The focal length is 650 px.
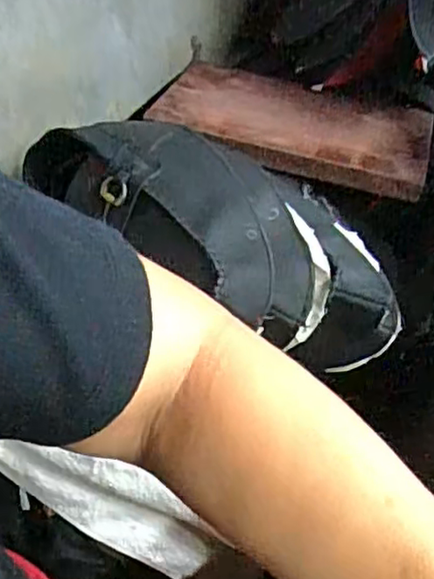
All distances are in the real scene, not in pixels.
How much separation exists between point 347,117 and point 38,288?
2.001 feet

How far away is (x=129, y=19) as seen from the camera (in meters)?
0.715

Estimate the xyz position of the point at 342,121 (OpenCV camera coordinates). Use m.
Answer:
(0.135, -0.174, 0.739)

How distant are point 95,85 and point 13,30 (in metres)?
0.156

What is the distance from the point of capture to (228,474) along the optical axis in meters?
0.251

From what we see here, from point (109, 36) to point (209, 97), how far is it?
0.117 metres

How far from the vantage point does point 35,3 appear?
22.78 inches

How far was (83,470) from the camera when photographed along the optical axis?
1.457 feet

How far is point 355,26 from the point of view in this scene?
0.749 metres

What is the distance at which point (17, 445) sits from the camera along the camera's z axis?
1.468 ft

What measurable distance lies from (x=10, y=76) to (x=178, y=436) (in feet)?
1.452

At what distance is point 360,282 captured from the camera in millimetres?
504

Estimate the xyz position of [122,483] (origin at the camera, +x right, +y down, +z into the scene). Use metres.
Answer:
(-0.068, 0.141, 0.450)

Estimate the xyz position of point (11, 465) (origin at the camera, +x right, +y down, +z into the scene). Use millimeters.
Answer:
(-149, 129, 455)

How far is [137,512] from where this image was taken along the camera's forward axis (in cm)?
47.2

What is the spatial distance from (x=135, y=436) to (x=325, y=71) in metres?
0.616

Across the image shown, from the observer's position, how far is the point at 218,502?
257 mm

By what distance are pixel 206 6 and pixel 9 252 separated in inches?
27.31
